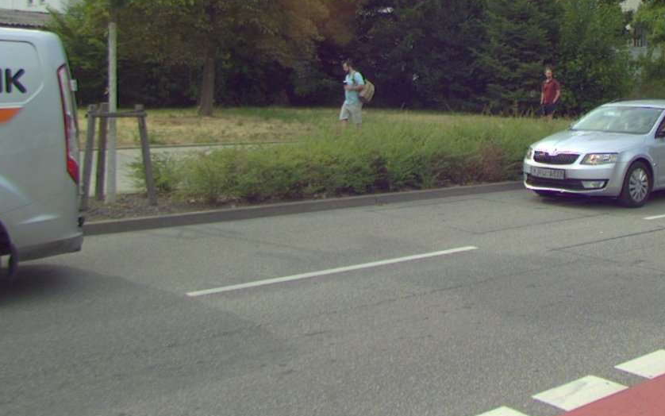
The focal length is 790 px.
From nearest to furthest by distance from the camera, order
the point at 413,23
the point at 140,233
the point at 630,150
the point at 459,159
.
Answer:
the point at 140,233 < the point at 630,150 < the point at 459,159 < the point at 413,23

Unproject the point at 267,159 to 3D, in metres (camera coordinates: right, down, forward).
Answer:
(-0.83, -0.61, 10.50)

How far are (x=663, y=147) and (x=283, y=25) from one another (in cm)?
1392

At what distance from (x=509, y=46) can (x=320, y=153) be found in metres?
19.8

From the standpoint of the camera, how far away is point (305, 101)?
33031 mm

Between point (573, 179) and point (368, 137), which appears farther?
point (368, 137)

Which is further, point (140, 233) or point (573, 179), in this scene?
point (573, 179)

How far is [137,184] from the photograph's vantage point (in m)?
10.7

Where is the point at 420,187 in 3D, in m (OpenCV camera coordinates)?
(1.31, -0.28, 11.51)

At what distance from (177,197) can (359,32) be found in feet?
81.2

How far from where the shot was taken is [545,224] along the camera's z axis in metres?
9.08

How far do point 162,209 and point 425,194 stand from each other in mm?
3796

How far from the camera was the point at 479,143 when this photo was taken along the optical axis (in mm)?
12944

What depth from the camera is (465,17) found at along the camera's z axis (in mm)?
32162

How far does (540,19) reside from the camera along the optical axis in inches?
1116

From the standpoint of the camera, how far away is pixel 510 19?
2848cm

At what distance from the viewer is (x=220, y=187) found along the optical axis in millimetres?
10187

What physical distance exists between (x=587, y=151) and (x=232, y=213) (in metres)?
4.74

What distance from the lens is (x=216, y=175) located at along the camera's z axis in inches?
395

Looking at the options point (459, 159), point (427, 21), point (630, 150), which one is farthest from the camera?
point (427, 21)

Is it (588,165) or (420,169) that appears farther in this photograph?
(420,169)

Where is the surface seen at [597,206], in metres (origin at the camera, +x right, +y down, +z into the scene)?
(3.54, 0.00, 10.30)

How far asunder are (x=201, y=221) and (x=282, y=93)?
2226 cm
